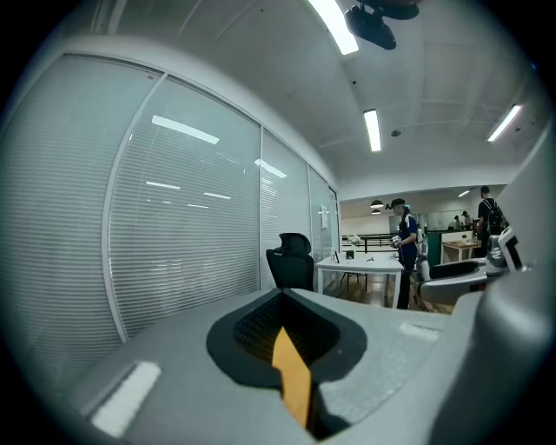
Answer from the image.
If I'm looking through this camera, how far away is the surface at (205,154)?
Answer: Roughly 77.6 cm.
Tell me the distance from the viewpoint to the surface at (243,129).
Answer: Roughly 104.2 cm.
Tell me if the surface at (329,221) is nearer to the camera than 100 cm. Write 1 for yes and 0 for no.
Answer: 0
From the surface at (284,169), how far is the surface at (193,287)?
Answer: Roughly 142.7 cm.
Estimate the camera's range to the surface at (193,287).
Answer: Roughly 66.0 cm.
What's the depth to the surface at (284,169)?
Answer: Roughly 147.8 cm.
